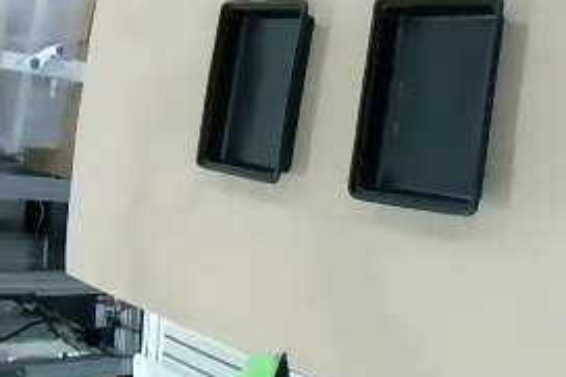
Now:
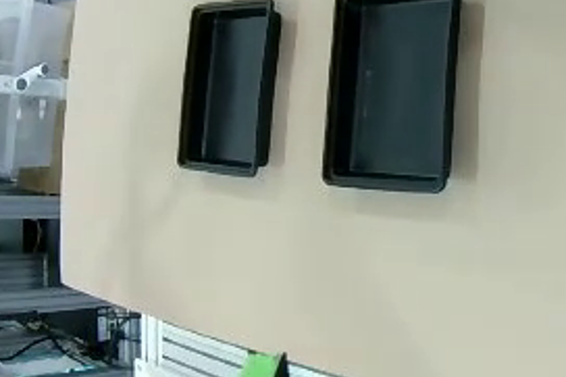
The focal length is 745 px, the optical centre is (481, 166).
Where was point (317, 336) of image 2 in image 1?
[329, 349]
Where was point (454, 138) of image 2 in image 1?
[489, 160]
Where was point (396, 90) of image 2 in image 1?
[430, 106]
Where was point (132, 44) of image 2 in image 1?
[155, 35]
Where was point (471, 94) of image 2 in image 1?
[508, 117]
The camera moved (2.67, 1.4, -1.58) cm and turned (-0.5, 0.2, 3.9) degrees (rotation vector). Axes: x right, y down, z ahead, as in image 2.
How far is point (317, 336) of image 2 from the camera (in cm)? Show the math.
Match in image 1: (329, 349)
Lens distortion: too large to triangulate
Depth by eye ≈ 73.9 cm
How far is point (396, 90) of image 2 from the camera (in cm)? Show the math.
Match in image 1: (430, 106)
Lens distortion: small
Corrected for the turn = (430, 106) rotated by (0.5, -0.2, -3.9) degrees = (423, 103)
Disparity in x = 423 - 396 = 27 px
Pixels from centre = 423 - 481 = -58 px
Depth = (focal length × move right - pixels from centre × move ahead) / disparity = (745 × 2.67 - (-58) × (-1.58)) / 27 = (1989.15 - 91.64) / 27 = 1897.51 / 27 = 70.3 cm
